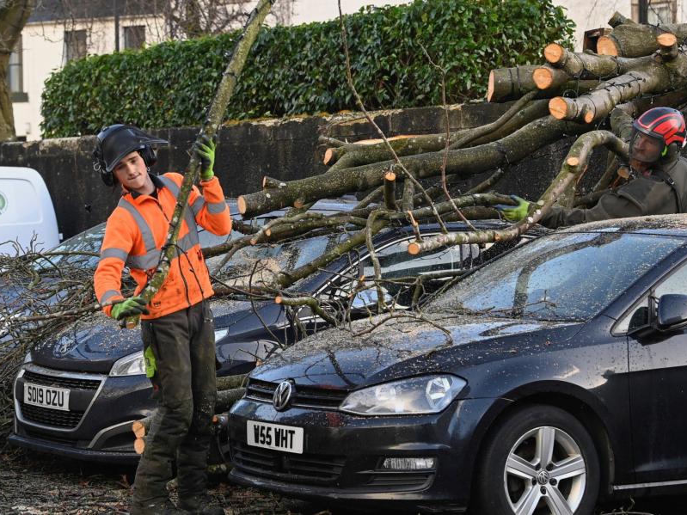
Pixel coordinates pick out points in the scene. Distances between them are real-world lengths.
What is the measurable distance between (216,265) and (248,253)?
316 mm

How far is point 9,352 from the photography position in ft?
45.7

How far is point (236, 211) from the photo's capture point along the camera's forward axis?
15416 mm

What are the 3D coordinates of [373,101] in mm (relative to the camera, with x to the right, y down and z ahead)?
(348, -1811, 23809)

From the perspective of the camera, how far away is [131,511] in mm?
10499

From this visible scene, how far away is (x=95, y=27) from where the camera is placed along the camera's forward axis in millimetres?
74608

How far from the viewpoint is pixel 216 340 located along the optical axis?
41.4 ft

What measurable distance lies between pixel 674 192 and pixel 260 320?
291 centimetres

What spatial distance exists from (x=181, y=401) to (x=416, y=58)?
12.9 m

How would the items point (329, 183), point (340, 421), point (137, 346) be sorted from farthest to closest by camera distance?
point (329, 183)
point (137, 346)
point (340, 421)

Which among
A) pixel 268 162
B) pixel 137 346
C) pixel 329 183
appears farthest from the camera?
pixel 268 162

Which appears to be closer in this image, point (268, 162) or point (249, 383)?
point (249, 383)

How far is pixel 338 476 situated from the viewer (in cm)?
944

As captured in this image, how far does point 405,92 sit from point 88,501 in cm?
1236

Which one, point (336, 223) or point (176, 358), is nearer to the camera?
point (176, 358)

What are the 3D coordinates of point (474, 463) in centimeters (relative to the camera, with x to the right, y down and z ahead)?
(58, 92, 918)

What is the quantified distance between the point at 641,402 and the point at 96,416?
3809mm

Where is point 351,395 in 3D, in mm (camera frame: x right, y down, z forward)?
(36, 637, 9531)

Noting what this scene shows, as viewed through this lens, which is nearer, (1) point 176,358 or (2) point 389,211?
(1) point 176,358

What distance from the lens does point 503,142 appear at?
16234mm

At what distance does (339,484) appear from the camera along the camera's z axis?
9.43 m

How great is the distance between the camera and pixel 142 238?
10567 mm

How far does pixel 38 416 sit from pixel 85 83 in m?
18.3
